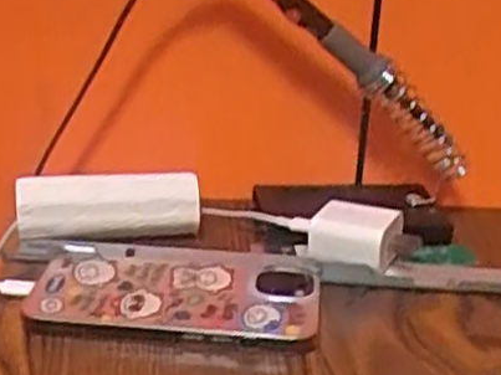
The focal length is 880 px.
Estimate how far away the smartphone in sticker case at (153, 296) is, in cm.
44.6
